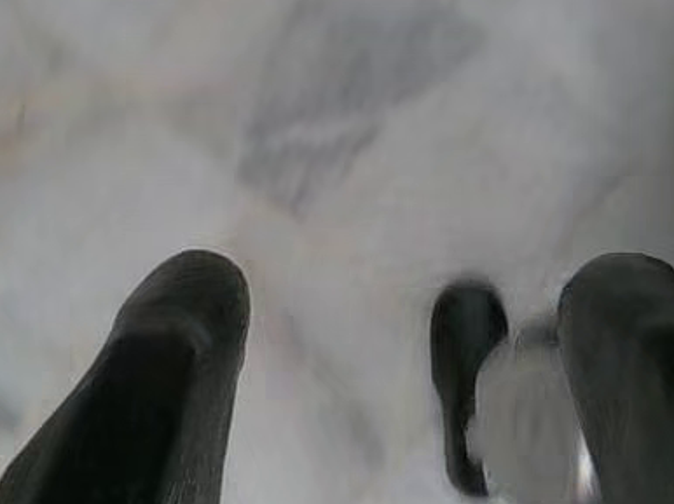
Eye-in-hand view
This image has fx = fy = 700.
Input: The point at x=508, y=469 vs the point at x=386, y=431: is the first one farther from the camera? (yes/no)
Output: No
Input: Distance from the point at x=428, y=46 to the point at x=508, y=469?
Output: About 16.5 inches
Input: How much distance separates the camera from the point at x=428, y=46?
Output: About 24.5 inches
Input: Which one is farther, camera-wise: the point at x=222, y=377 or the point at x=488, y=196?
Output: The point at x=488, y=196
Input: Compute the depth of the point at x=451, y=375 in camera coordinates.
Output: About 22.8 inches
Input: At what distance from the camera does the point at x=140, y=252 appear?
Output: About 24.6 inches
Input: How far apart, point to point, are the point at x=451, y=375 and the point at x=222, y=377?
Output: About 20.3 inches
